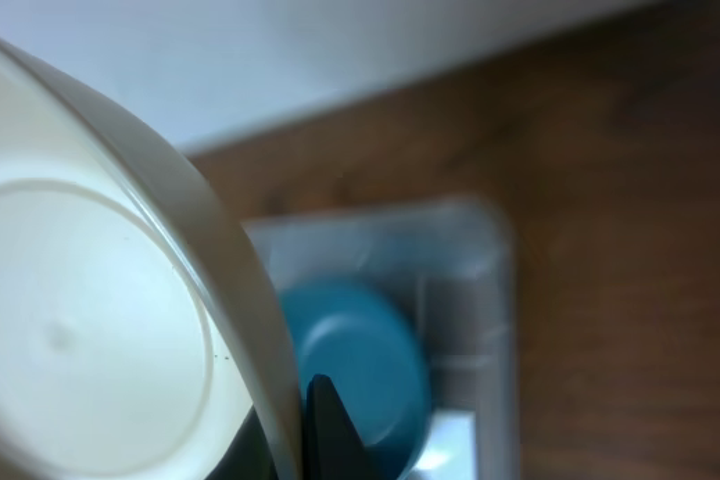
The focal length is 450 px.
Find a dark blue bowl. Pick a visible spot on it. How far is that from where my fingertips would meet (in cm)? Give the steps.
Where the fingertips would meet: at (293, 413), depth ≈ 9.5 cm
Dark blue bowl: at (355, 341), depth ≈ 38.7 cm
Forward = object depth - fingertip depth = 38.7 - 9.5 = 29.2 cm
Right of the fingertips ≈ 5.3 cm
Down from the fingertips ≈ 4.6 cm
Total distance = √(forward² + right² + down²) = √(29.2² + 5.3² + 4.6²) = 30.0 cm
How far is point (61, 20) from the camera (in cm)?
34.6
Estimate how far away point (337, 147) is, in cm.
47.0
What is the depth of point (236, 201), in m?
0.533
